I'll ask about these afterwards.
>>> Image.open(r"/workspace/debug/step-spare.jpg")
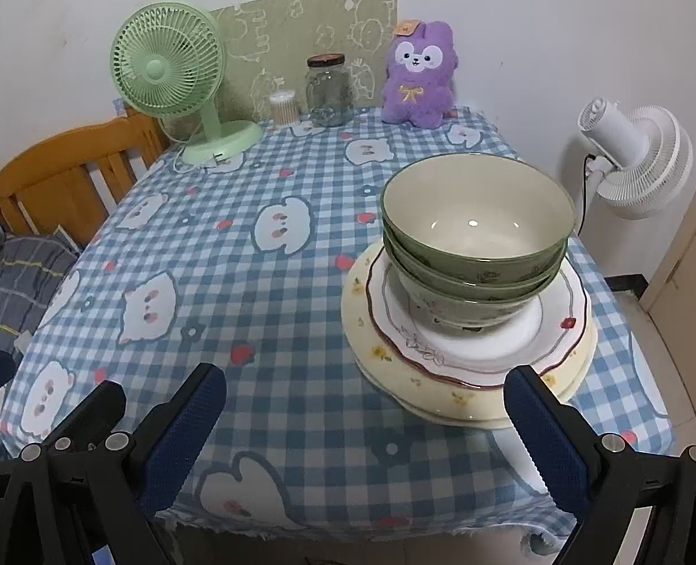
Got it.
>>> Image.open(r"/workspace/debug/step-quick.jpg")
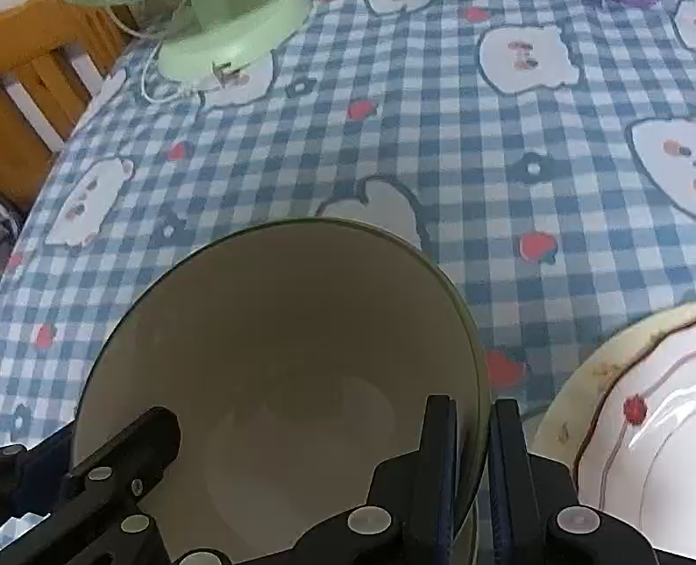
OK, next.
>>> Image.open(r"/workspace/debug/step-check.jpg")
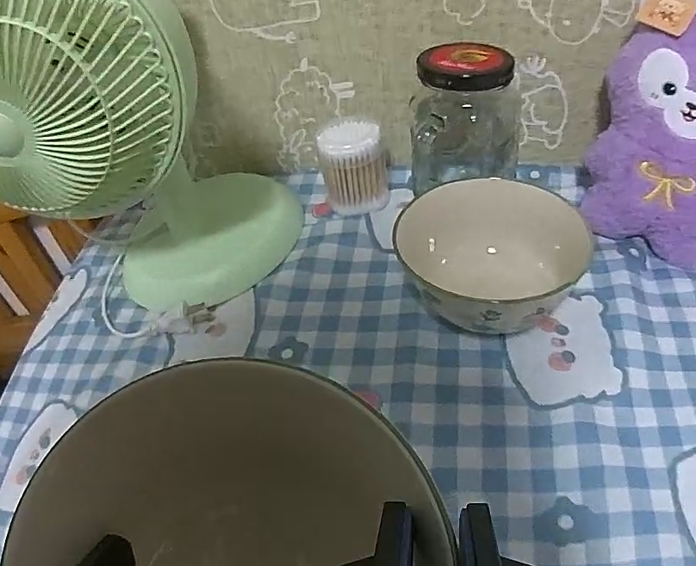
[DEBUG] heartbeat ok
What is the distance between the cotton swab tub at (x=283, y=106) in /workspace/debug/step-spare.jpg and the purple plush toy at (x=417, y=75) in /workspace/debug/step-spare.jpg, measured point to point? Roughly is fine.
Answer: Approximately 26 centimetres.
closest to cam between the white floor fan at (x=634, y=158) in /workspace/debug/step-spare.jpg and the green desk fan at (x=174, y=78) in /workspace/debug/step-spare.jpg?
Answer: The green desk fan is the nearer one.
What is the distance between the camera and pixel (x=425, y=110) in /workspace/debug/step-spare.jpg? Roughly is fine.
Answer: Looks like 57 centimetres.
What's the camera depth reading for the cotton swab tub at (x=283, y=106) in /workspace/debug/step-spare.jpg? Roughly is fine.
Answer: About 62 centimetres from the camera.
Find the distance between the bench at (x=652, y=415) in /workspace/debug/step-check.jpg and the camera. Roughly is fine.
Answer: That's 29 centimetres.
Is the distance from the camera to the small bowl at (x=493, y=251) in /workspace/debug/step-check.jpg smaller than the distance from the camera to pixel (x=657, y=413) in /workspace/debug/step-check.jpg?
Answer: No.
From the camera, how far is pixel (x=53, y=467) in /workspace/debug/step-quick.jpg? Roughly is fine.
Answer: 14 centimetres or so.
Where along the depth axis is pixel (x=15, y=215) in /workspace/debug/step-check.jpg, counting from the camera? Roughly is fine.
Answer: Approximately 58 centimetres.
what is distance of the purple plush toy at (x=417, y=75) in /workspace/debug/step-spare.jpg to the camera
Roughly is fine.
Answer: Estimated at 54 centimetres.
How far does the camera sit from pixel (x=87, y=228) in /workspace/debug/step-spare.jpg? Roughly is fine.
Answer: The camera is 87 centimetres from pixel (x=87, y=228) in /workspace/debug/step-spare.jpg.
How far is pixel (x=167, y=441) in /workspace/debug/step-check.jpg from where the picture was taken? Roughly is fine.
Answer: 15 centimetres.
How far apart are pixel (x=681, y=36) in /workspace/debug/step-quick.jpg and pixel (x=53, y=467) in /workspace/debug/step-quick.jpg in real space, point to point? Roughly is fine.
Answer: Looks like 51 centimetres.
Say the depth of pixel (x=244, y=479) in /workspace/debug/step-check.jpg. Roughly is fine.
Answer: Depth: 16 centimetres.
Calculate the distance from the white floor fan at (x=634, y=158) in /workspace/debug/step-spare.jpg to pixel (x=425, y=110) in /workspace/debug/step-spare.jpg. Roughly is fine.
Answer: Roughly 47 centimetres in a straight line.
